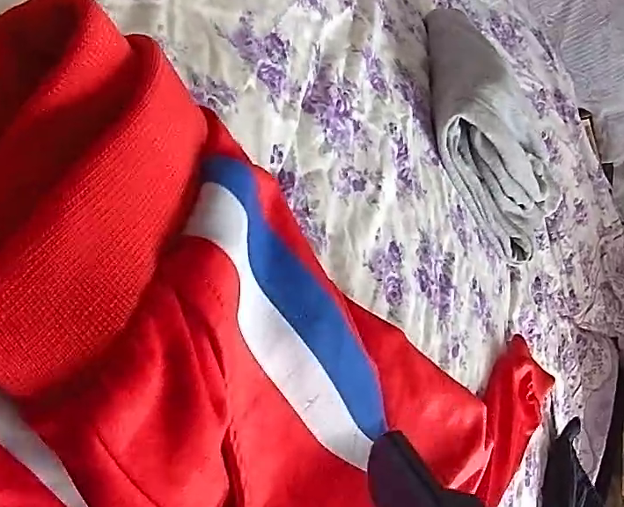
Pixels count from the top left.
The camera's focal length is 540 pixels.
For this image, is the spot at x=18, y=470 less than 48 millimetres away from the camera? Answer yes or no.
No.
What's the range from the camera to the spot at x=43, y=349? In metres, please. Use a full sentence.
The z-distance from the camera to the spot at x=43, y=349 is 0.100 metres.
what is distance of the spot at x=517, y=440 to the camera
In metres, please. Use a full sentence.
The distance between the lens and the spot at x=517, y=440 is 0.442 metres.
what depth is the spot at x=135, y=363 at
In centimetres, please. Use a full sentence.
Looking through the camera, the spot at x=135, y=363 is about 11.1 centimetres away.
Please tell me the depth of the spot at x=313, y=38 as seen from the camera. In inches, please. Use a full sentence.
The camera is separated from the spot at x=313, y=38 by 12.6 inches.
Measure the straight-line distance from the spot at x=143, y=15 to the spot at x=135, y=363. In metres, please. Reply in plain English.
Straight-line distance, the spot at x=143, y=15 to the spot at x=135, y=363: 0.155 metres.
